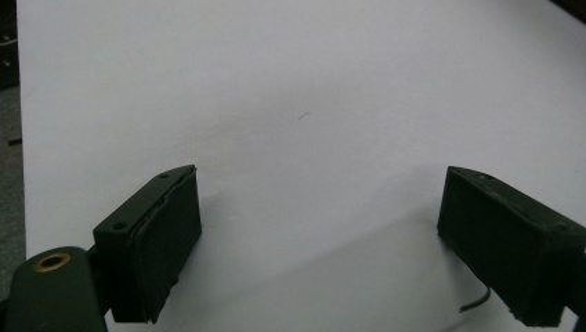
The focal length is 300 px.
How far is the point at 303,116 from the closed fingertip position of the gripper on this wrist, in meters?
0.030

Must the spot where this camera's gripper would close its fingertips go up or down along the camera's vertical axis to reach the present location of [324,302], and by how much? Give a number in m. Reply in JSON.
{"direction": "down", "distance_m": 0.035}

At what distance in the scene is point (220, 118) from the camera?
0.406ft

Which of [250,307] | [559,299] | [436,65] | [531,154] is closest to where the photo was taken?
[559,299]

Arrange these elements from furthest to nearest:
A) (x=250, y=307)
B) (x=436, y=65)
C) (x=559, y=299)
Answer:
(x=436, y=65), (x=250, y=307), (x=559, y=299)

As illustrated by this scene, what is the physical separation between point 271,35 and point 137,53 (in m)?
0.064

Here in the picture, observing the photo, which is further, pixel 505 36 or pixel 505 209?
pixel 505 36

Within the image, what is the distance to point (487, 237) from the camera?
0.239 ft

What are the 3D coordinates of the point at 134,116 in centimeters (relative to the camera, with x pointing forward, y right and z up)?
(12.5, -6.6, 2.1)

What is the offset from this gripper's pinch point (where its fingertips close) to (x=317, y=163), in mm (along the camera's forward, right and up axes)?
(1, 0, 8)

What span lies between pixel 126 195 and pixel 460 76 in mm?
145

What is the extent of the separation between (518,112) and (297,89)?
93mm

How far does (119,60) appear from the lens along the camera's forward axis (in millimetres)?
139

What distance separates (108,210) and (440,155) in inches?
4.87

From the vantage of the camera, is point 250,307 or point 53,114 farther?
point 53,114

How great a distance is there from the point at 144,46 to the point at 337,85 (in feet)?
0.308

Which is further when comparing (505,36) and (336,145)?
(505,36)

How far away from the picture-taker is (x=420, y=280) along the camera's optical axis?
96mm

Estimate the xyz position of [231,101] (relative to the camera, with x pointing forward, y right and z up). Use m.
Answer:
(0.128, -0.026, 0.027)

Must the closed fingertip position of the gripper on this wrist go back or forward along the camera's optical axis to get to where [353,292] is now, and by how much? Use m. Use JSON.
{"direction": "back", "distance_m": 0.019}

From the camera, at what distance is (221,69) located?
0.444ft

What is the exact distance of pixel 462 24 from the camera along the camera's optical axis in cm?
14.7

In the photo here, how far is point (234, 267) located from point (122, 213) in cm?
4.3

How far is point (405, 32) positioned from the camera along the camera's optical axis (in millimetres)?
145

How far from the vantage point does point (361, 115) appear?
0.124 metres

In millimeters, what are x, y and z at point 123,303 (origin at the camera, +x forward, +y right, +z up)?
(63, -36, -29)

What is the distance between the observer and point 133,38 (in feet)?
0.475
